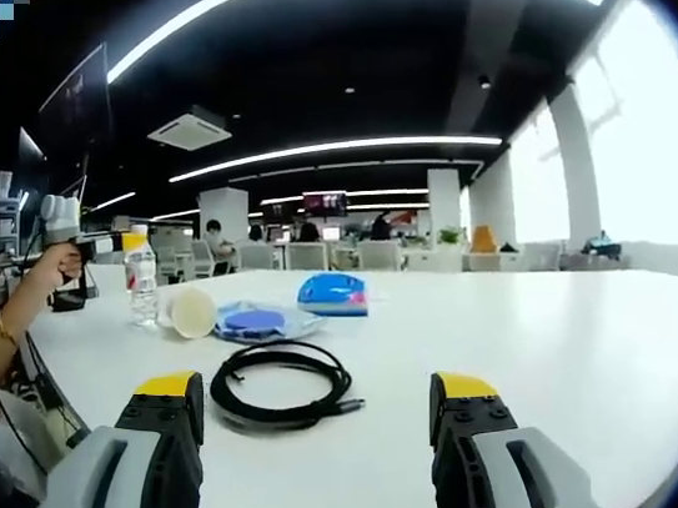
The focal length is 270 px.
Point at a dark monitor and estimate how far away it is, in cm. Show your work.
Pixel: (319, 204)
Endpoints: (304, 204), (346, 204)
Apparent size = 346 − 304 = 42 px
Physical size ≈ 64.5 cm
Distance from the camera = focal length × physical size ÷ apparent size = 270 × 64.5 ÷ 42 = 414.6 cm
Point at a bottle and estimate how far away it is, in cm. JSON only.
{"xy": [139, 260], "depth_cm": 37.1}
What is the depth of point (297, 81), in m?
2.626
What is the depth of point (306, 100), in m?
3.013
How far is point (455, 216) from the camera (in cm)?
442.6
